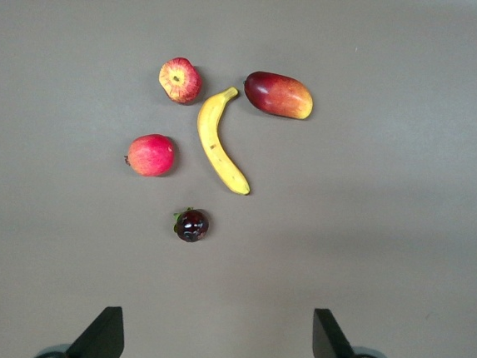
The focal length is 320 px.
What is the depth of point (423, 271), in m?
0.62
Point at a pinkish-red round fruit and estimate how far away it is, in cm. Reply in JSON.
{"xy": [151, 154], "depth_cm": 54.4}
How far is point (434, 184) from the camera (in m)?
0.59
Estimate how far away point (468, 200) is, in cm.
59.2
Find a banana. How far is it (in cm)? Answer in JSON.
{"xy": [211, 112], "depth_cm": 55.8}
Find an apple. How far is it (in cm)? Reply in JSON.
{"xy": [181, 81], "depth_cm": 52.5}
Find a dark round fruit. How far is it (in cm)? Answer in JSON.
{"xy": [191, 224], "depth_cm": 58.1}
